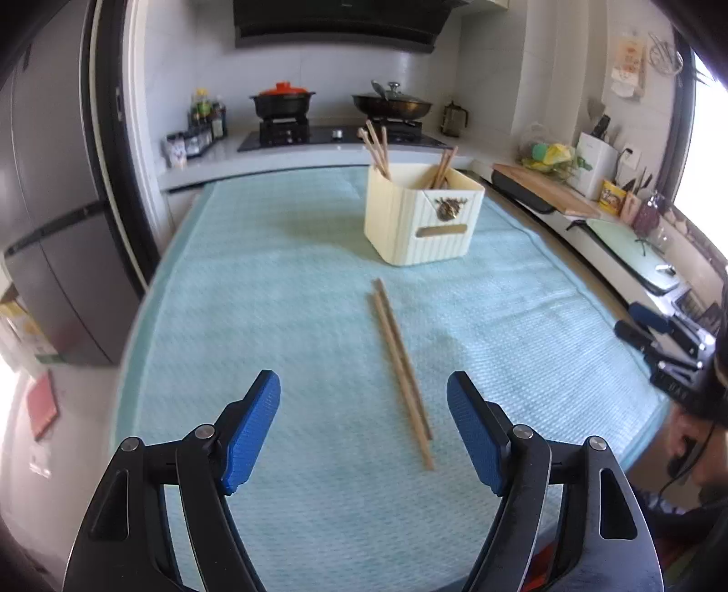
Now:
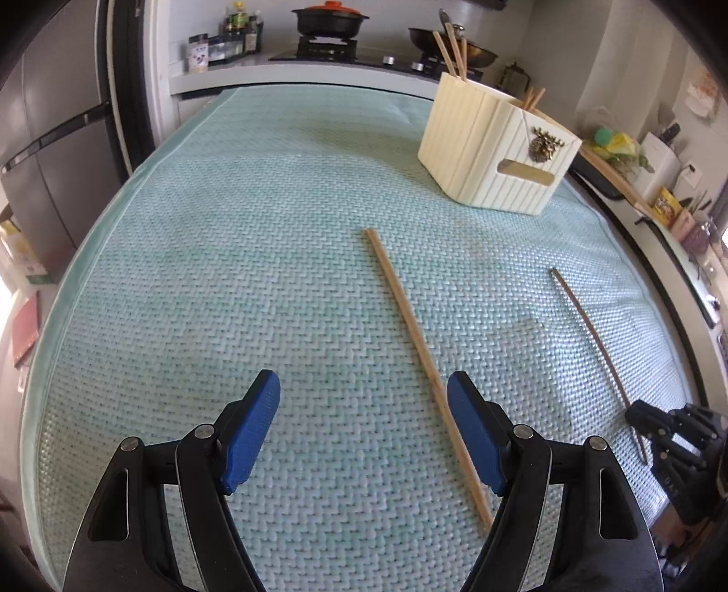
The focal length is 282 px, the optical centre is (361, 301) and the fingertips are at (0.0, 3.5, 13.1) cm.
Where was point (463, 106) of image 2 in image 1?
[383, 196]
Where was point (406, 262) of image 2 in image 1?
[358, 319]
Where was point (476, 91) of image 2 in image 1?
[389, 185]
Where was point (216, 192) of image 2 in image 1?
[228, 287]
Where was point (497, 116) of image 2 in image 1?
[406, 201]
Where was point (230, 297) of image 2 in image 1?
[258, 356]
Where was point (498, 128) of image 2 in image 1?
[409, 209]
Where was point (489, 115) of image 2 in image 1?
[400, 202]
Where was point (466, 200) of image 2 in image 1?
[399, 263]
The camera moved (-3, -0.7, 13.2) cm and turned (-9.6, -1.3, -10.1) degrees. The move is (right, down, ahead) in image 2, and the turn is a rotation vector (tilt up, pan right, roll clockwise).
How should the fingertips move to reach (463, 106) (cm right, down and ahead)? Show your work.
In image 1: (383, 196)
Lens distortion: too large to triangulate
Estimated depth: about 21.9 cm
Right of the camera: about 10.2 cm
Down from the camera: about -19.6 cm
From the fingertips = (right, down, depth) - fingertips = (10.2, -19.6, 21.9) - (0.0, 3.5, 13.1) = (10.2, -23.1, 8.8) cm
Between the fingers? no
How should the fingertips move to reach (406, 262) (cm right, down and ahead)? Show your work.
In image 1: (358, 319)
Lens distortion: small
With the camera's turn undone = (358, 319) rotated by (9.6, 1.3, 10.1) degrees = (365, 272)
Parallax in x = 365 - 406 = -41 px
Pixels from centre = 365 - 361 = 4 px
Depth = (focal length * move right - pixels from centre * move ahead) / parallax = (282 * (-3) - 4 * 13.2) / (-41) = (-846 - 52.8) / (-41) = -898.8 / (-41) = 21.9 cm
Right of the camera = (x - centre x) * depth / focal length = (406 - 361) * 21.9 / 282 = 3.5 cm
Down from the camera = (y - centre y) * depth / focal length = (262 - 301) * 21.9 / 282 = -3.0 cm
From the fingertips = (right, down, depth) - fingertips = (3.5, -3.0, 21.9) - (0.0, 3.5, 13.1) = (3.5, -6.5, 8.8) cm
Between the fingers? no
